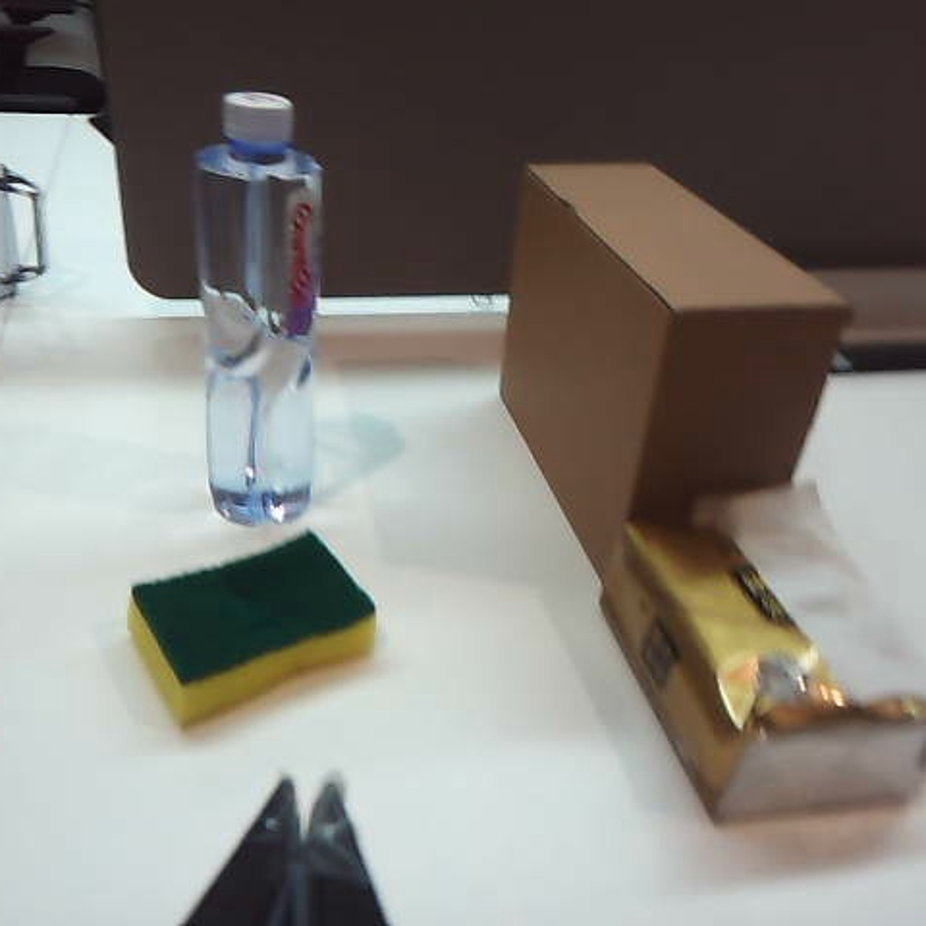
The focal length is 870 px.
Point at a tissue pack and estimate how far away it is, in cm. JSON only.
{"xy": [757, 714], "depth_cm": 36.0}
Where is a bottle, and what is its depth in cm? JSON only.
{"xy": [255, 184], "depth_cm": 41.8}
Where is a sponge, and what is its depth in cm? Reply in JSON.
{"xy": [222, 631], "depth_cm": 41.5}
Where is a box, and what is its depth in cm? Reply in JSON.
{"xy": [668, 352], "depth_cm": 41.3}
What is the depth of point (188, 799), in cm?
37.0
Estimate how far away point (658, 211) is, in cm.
52.2
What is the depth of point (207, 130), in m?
0.67
